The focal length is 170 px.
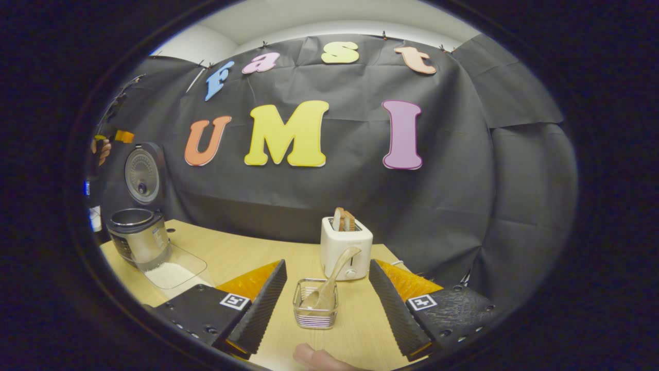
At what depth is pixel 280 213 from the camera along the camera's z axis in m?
0.654

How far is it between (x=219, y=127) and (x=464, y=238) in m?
1.264

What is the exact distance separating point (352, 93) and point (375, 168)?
1.210 feet

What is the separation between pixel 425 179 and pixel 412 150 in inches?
5.26

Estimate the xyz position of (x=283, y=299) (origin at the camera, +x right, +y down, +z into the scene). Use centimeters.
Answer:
(-9.9, 26.3, 32.7)

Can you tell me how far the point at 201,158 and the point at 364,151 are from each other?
78.2cm

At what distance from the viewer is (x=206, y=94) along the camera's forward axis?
0.654 metres

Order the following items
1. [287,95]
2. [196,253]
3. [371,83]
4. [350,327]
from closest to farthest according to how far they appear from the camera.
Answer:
[350,327] < [196,253] < [371,83] < [287,95]

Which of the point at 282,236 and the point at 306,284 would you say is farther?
the point at 282,236

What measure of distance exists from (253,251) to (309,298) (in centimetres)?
40.5

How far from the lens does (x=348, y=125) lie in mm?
564

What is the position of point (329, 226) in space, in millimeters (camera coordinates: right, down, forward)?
(11, 80, 468)

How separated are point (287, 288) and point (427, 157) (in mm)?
673

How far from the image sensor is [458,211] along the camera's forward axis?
52.0 cm

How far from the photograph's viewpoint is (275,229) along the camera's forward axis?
0.681 m

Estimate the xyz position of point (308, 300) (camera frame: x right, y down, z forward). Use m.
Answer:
(-0.031, 0.194, 0.244)

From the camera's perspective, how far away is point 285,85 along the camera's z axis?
59.4cm

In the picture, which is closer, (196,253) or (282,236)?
(196,253)

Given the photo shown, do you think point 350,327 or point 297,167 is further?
point 297,167

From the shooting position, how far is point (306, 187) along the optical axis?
62.1 cm

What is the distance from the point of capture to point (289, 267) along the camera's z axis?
0.489 metres

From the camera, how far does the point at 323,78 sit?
1.861 ft

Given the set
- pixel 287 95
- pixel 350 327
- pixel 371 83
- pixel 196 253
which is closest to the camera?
pixel 350 327
